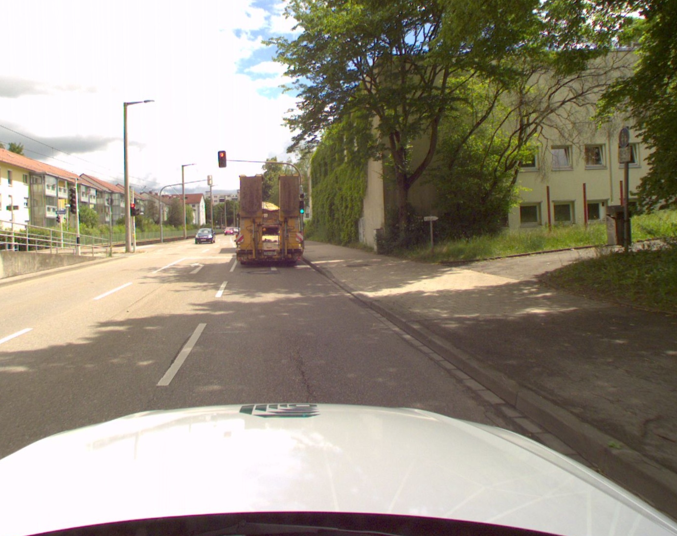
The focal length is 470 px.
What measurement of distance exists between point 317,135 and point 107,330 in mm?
14703

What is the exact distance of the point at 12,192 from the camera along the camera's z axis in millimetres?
46220

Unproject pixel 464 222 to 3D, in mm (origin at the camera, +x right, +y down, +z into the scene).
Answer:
(4868, -1851, 19755)

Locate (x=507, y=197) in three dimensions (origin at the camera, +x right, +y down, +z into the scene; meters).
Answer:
(6.43, -2.78, 19.46)

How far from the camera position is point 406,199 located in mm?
19795

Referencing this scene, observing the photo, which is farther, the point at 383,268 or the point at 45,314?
the point at 383,268

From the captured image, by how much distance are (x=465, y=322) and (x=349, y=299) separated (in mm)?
3491

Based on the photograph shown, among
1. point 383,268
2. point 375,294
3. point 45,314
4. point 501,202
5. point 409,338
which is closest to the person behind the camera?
point 409,338

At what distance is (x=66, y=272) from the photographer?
15.8m

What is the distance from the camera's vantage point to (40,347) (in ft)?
19.2

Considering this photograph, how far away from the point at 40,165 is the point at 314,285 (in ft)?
213

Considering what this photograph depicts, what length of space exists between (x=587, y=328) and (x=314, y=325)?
3.63 meters

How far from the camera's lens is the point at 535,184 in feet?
72.2

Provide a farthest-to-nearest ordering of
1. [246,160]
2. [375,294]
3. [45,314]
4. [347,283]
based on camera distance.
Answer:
[246,160] → [347,283] → [375,294] → [45,314]

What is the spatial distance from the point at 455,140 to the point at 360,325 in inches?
541

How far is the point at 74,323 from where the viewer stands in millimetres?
7455

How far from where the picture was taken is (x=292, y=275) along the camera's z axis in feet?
49.2

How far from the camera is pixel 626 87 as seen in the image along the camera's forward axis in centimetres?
1117

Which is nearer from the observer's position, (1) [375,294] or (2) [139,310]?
(2) [139,310]

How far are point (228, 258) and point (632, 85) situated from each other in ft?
58.0

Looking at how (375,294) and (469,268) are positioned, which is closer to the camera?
(375,294)

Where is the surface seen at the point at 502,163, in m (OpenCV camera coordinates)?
(6.49, -4.25, 20.14)

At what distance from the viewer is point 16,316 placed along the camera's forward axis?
7948mm
